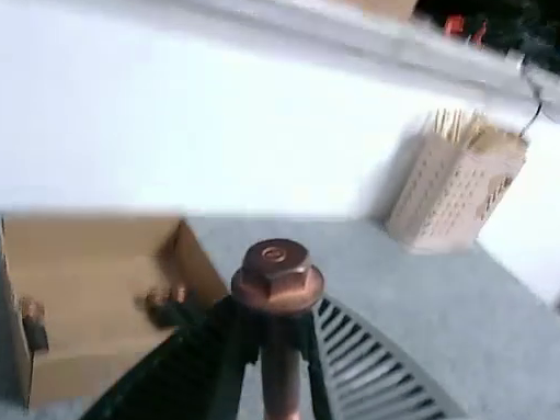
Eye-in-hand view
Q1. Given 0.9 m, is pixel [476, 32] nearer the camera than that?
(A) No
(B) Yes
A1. (B) Yes

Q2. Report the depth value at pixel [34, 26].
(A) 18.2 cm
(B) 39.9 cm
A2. (B) 39.9 cm

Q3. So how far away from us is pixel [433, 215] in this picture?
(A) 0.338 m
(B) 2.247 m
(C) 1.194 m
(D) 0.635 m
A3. (D) 0.635 m

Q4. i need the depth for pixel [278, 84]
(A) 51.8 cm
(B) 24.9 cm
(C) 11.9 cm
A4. (A) 51.8 cm

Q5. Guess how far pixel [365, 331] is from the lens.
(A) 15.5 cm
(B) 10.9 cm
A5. (B) 10.9 cm

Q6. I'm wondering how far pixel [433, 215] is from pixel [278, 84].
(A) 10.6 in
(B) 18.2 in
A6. (A) 10.6 in

